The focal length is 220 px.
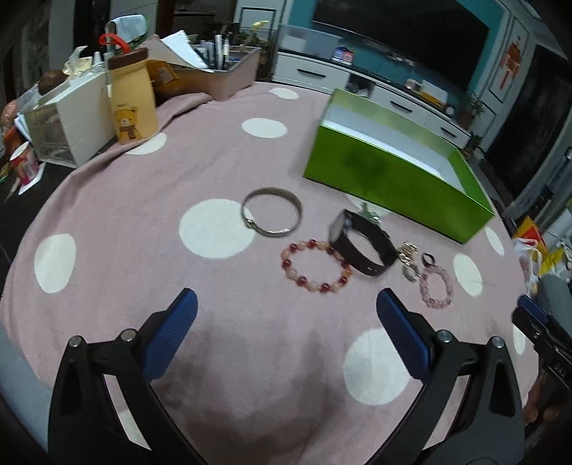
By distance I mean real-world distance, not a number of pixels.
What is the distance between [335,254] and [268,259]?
64 millimetres

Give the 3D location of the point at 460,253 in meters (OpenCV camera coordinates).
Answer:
(0.259, 0.040, 0.249)

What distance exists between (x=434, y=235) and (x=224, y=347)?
0.29 metres

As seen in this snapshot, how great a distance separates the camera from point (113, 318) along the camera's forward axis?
0.12 meters

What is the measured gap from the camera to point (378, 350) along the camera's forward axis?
154mm

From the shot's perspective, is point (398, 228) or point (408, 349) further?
point (398, 228)

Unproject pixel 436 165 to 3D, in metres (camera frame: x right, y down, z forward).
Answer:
(0.321, -0.131, 0.377)

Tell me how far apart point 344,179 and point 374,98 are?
5.962 ft

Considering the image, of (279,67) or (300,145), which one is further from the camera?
(279,67)

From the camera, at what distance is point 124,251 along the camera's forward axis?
0.16m

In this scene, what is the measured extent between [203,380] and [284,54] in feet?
6.35

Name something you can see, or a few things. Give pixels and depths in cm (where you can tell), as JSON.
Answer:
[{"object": "green box", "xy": [390, 179], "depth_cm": 23.1}, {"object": "pink dotted cloth", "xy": [150, 222], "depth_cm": 18.5}, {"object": "silver bangle", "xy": [272, 213]}, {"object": "yellow bear pouch", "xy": [132, 107], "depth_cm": 21.5}, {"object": "red bead bracelet", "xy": [316, 267]}, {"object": "dark watch", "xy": [361, 247]}]

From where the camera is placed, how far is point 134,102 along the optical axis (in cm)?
21.2

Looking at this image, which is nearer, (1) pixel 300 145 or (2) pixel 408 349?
(2) pixel 408 349

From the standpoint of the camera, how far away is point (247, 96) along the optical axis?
0.41m

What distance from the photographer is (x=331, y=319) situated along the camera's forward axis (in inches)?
6.53

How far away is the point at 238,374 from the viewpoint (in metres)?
0.13

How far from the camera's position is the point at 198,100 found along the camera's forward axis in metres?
0.34
